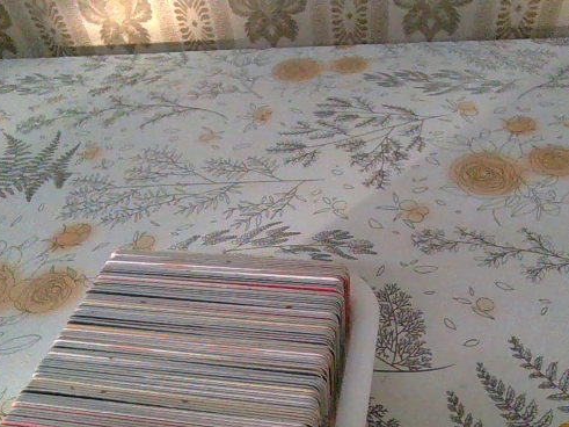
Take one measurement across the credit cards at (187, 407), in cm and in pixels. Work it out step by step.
Actual size ≈ 8.8 cm
Endpoints: (18, 398), (334, 416)
Size in the image = sqrt((334 - 18)^2 + (416 - 398)^2) = 317 px
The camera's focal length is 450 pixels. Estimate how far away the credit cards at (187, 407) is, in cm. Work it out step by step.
Distance from the camera = focal length * actual size / size in the image = 450 * 8.8 / 317 = 12.5 cm
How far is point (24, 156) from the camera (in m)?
0.31
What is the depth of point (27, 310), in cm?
21.8
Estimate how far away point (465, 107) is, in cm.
30.1
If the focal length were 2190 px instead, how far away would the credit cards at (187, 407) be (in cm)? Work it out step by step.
Distance from the camera = focal length * actual size / size in the image = 2190 * 8.8 / 317 = 60.8 cm
